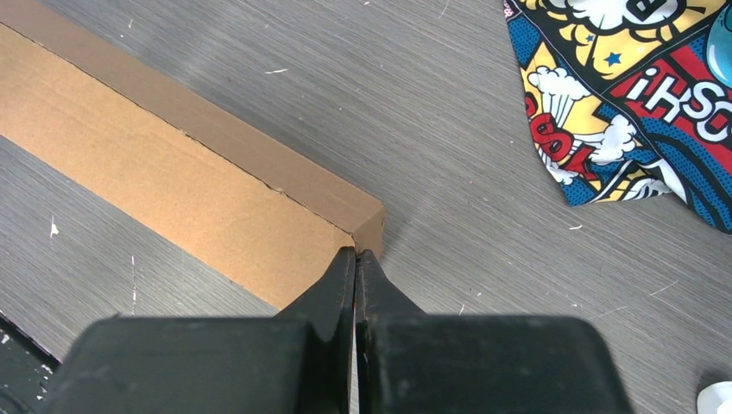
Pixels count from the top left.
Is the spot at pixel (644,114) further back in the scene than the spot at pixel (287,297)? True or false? True.
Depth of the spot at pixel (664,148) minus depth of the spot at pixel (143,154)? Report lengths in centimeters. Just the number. 12.7
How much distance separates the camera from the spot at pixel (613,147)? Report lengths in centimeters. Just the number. 33.4
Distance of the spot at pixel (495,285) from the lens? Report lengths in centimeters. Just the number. 35.2
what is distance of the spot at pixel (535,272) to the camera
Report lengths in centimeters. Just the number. 35.1
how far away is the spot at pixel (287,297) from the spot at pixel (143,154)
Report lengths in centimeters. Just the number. 11.0
